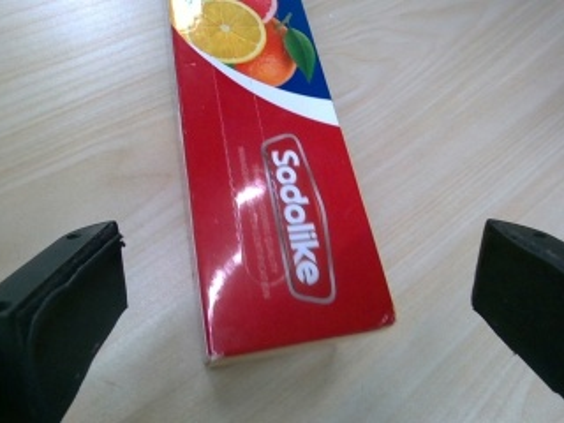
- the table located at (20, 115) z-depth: 16.2 cm
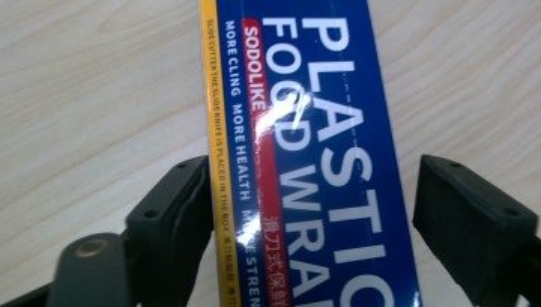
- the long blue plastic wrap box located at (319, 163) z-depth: 8.2 cm
